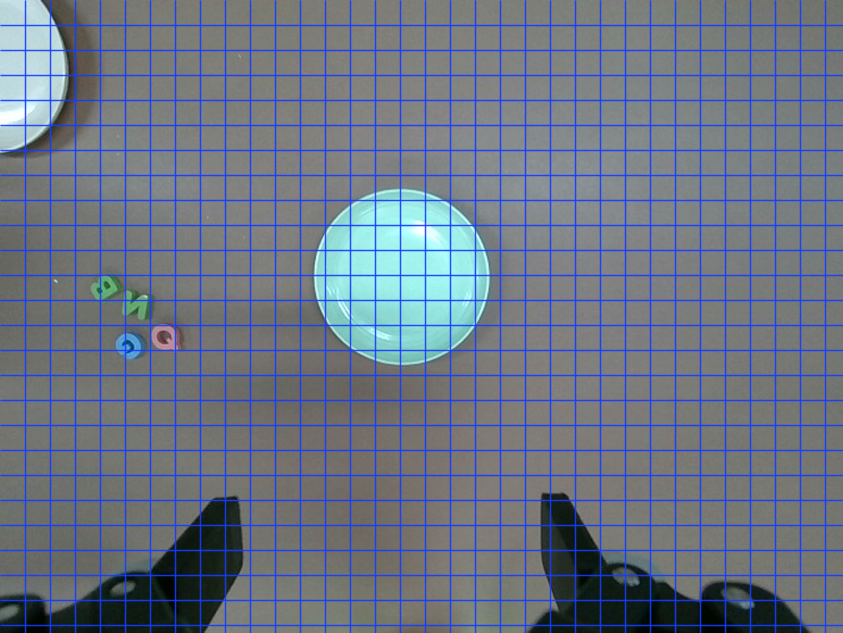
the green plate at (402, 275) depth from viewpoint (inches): 23.5
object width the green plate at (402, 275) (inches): 7.9
